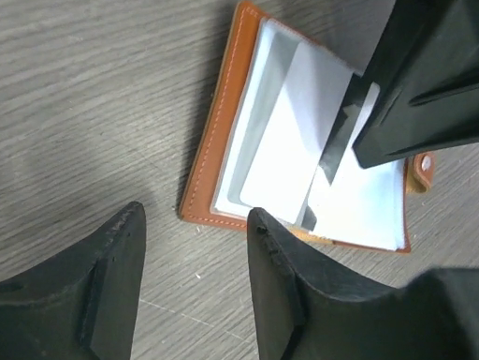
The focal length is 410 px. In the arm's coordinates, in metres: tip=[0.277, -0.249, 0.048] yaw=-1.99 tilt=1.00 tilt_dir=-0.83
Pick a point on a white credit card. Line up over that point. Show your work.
White credit card: pixel (279, 176)
Spot straight below the gripper: (154, 206)
Offset right in the image ≈ 0.061 m
Offset up in the image ≈ 0.013 m
Image right, in the arm's axes = (cos(yaw), sin(yaw)) = (cos(-1.99), sin(-1.99)) = (-0.407, -0.913)
Image up, in the arm's axes = (-sin(yaw), cos(yaw)) = (0.913, -0.407)
Move = offset right × image right + offset up × image up = 0.061 × (-0.407, -0.913) + 0.013 × (0.913, -0.407) = (-0.013, -0.061) m
Target = tip + move = (0.277, -0.249) + (-0.013, -0.061) = (0.264, -0.310) m
Distance to move = √((-0.013)² + (-0.061)²) = 0.062 m
Lined up before the move (within 0.02 m)? 0.062 ≥ 0.02, so no
